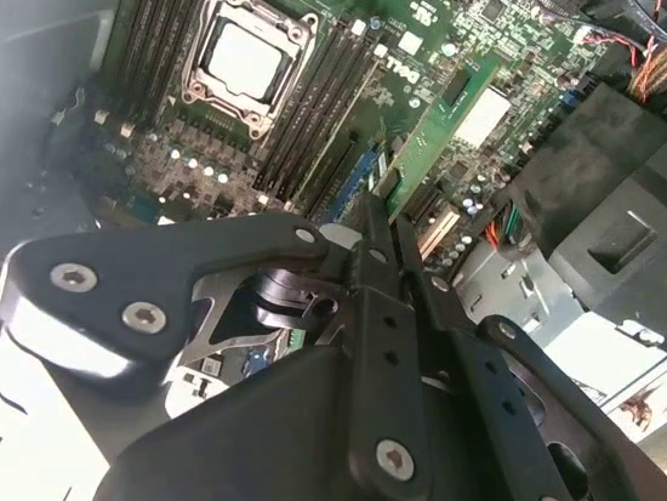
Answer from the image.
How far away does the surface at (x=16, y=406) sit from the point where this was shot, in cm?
8.1 centimeters.
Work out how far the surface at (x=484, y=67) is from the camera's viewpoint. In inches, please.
It's roughly 6.2 inches from the lens.
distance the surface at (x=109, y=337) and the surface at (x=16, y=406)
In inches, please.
About 1.1 inches.
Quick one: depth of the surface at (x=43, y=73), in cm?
Around 28.8 centimeters.
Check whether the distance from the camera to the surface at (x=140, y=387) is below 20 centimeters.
Yes
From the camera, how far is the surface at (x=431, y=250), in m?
0.410 meters.
